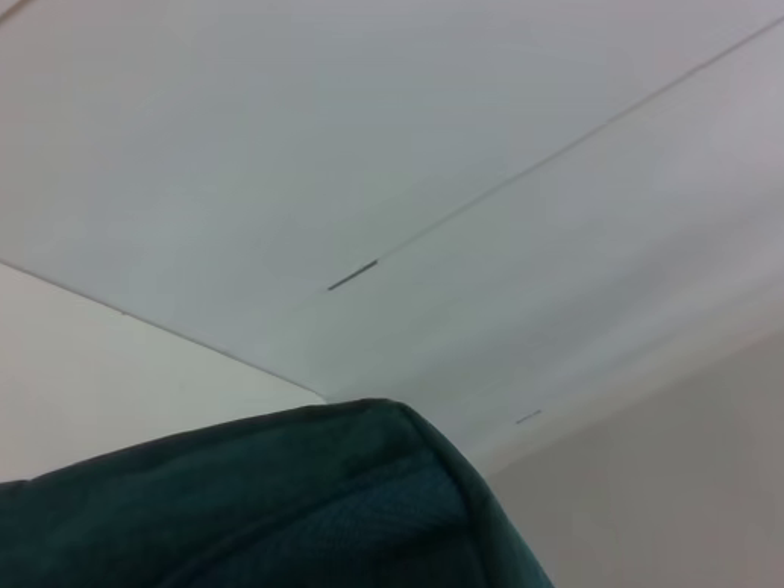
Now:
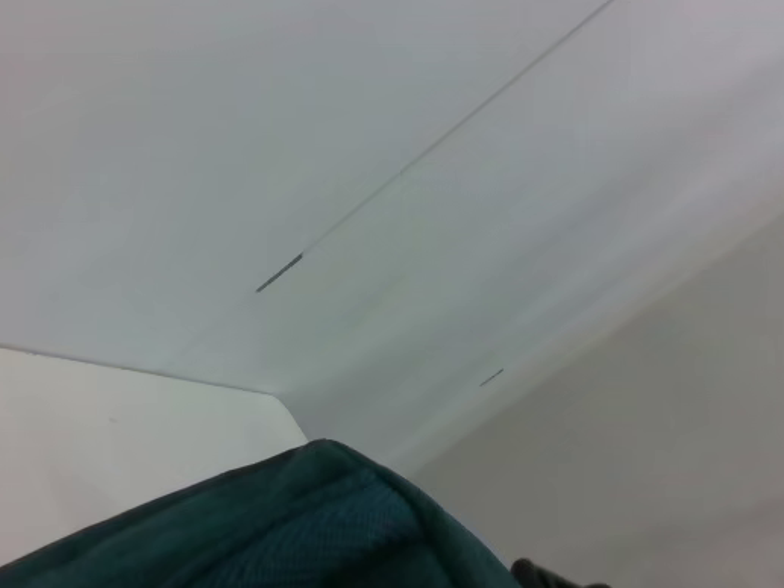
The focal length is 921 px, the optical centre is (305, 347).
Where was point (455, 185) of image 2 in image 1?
[528, 217]
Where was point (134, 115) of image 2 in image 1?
[259, 105]
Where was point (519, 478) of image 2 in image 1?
[538, 522]
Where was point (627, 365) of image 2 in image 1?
[660, 427]
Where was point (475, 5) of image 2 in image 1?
[578, 49]
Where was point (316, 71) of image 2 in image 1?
[424, 89]
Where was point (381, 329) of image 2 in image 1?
[433, 347]
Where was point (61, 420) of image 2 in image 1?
[138, 377]
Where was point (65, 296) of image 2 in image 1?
[161, 263]
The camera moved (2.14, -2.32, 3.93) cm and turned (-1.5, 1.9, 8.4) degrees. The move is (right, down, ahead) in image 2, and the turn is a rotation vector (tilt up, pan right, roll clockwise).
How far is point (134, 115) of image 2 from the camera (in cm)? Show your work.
In image 1: (259, 105)
Lens distortion: small
With the camera's turn undone = (259, 105) rotated by (1.5, -1.9, -8.4) degrees = (191, 90)
Disparity in x = 191 - 134 = 57 px
Pixels from centre = 191 - 305 = -114 px
Depth = (focal length * move right - pixels from centre * move ahead) / disparity = (921 * 2.14 - (-114) * 3.93) / 57 = (1970.94 - (-448.02)) / 57 = 2418.96 / 57 = 42.4 cm
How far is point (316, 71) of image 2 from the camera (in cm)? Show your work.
In image 1: (424, 89)
Lens distortion: small
With the camera's turn undone = (424, 89) rotated by (1.5, -1.9, -8.4) degrees = (353, 51)
Disparity in x = 353 - 316 = 37 px
Pixels from centre = 353 - 305 = 48 px
Depth = (focal length * move right - pixels from centre * move ahead) / disparity = (921 * 2.14 - 48 * 3.93) / 37 = (1970.94 - 188.64) / 37 = 1782.3 / 37 = 48.2 cm
